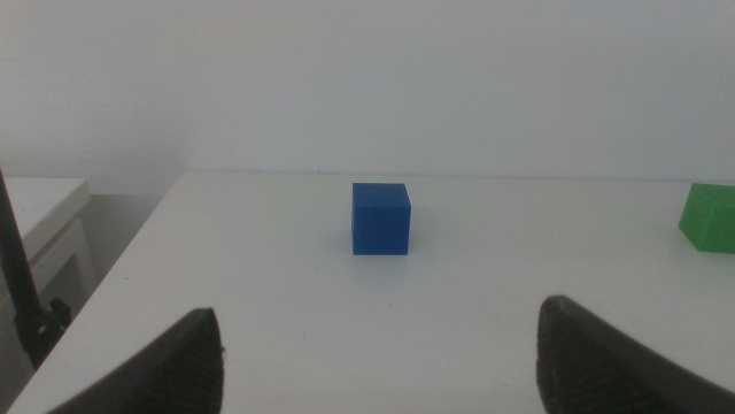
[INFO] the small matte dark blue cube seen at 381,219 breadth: 0.052 m
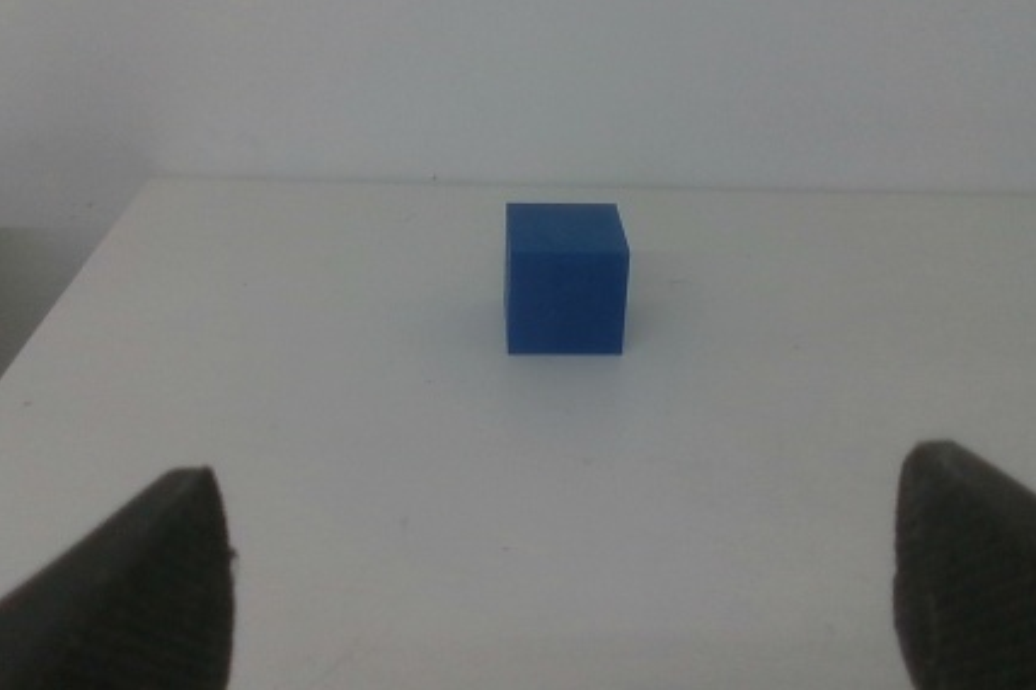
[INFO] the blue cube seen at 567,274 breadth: 0.052 m
